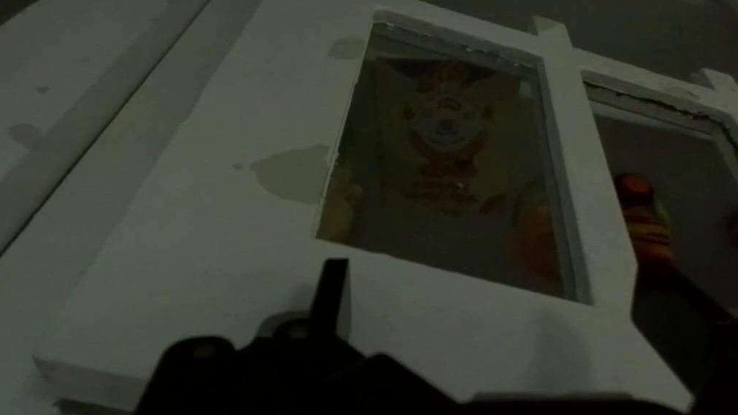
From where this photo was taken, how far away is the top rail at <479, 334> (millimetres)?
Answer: About 164 millimetres
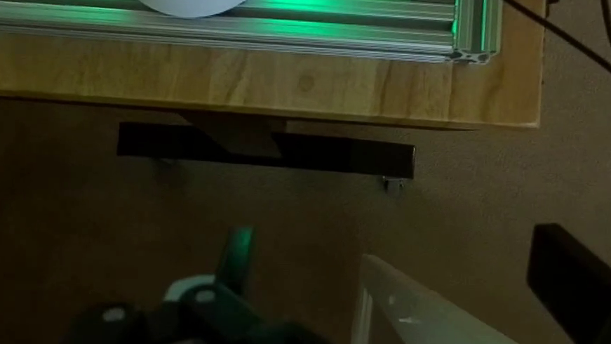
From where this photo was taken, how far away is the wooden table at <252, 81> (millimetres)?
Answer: About 454 millimetres
